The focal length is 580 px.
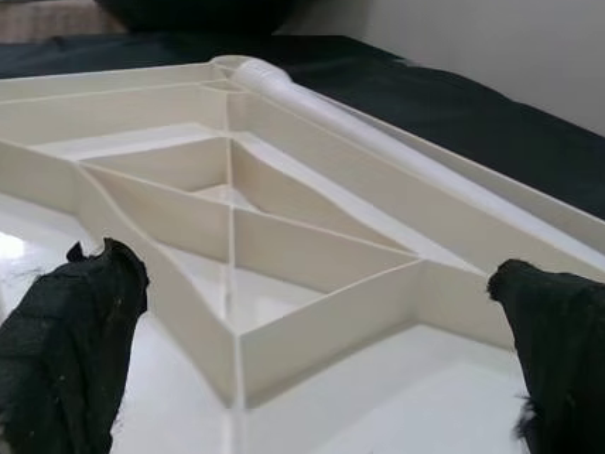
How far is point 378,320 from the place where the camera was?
0.270 meters

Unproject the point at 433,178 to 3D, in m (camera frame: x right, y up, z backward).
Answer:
(0.078, 0.029, -0.346)

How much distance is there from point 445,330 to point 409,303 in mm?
23

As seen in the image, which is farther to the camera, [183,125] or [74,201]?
[183,125]

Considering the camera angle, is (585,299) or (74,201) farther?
(74,201)

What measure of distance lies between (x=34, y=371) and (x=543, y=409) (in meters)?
0.071

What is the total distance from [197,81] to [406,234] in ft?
0.935

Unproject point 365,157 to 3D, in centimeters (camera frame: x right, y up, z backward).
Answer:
(4.2, 4.7, -38.6)

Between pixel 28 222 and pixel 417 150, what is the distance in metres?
0.251

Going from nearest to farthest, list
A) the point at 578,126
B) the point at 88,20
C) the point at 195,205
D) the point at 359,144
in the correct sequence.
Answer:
the point at 195,205 → the point at 359,144 → the point at 578,126 → the point at 88,20

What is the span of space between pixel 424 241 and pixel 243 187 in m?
0.119

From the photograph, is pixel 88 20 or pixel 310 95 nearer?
pixel 310 95

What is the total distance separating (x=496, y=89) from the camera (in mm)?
703

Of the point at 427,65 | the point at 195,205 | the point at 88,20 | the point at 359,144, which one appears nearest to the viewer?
the point at 195,205

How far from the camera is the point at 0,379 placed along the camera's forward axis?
0.202 feet

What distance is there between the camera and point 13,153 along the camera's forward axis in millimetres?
339

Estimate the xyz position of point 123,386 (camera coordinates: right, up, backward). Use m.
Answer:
(-0.029, -0.026, -0.094)

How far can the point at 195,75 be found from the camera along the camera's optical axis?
0.532 metres

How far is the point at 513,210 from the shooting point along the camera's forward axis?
0.324 metres

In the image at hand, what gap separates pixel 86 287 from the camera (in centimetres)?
8.2

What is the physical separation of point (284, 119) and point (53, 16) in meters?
0.722

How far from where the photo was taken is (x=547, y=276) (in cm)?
9.5

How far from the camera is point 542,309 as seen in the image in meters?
0.090
